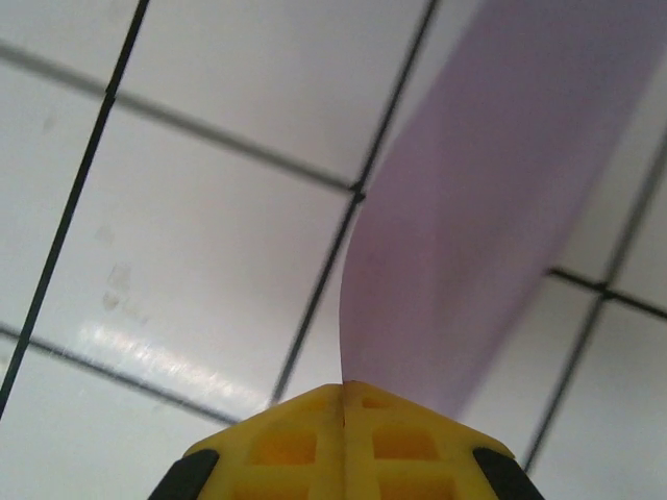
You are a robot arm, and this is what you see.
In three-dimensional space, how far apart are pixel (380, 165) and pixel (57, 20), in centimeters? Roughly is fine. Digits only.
13

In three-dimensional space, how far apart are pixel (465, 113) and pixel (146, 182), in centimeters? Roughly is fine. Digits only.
12

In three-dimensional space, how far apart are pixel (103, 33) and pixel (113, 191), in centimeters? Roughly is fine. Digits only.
6

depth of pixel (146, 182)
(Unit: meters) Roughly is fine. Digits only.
0.16

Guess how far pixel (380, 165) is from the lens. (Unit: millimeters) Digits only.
153

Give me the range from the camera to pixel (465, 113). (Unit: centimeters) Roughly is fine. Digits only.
15

